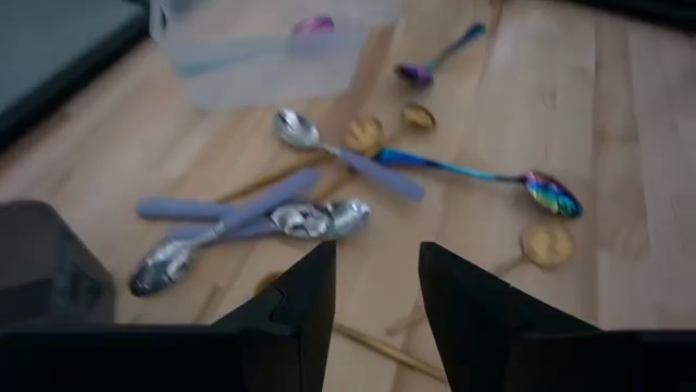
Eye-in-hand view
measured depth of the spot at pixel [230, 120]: 14.1 inches.
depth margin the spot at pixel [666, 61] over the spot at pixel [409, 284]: 8.0 inches.
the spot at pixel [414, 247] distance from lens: 11.7 inches.
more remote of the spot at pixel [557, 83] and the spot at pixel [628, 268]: The spot at pixel [557, 83].
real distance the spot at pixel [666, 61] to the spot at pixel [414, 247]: 19.0 inches.
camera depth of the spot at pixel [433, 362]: 9.9 inches.
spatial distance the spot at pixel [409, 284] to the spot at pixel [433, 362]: 2.3 inches.
